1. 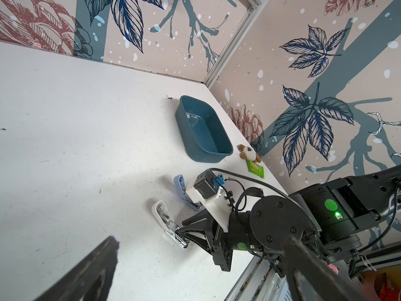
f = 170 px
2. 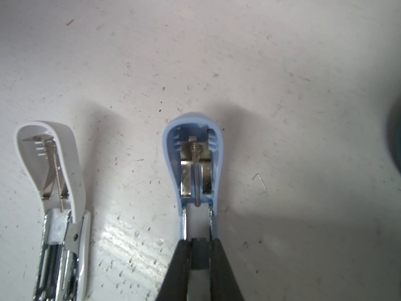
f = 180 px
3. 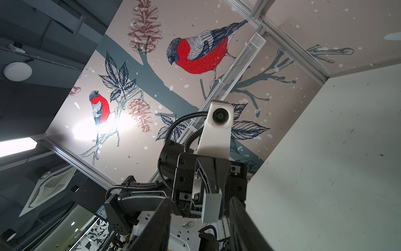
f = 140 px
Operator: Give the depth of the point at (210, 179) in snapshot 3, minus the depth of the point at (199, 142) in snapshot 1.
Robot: -0.462 meters
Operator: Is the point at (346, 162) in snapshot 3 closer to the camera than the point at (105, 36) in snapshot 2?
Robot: no
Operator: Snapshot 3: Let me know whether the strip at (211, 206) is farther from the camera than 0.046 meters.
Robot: yes
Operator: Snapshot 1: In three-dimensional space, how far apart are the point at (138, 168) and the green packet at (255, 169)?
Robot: roughly 0.463 meters
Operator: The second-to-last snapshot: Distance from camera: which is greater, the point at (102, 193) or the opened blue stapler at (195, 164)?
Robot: the point at (102, 193)
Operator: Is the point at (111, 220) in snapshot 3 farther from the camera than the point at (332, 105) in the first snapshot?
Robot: no
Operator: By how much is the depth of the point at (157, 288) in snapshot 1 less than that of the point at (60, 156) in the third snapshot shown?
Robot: 0.400 meters
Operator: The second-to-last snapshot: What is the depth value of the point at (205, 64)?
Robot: roughly 0.139 meters
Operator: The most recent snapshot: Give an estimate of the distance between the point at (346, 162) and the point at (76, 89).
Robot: roughly 1.056 meters
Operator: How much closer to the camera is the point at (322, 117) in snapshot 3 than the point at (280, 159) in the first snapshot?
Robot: 0.290 meters
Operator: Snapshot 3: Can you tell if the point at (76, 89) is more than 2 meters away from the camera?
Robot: no
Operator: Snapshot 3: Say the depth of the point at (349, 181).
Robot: roughly 0.326 meters
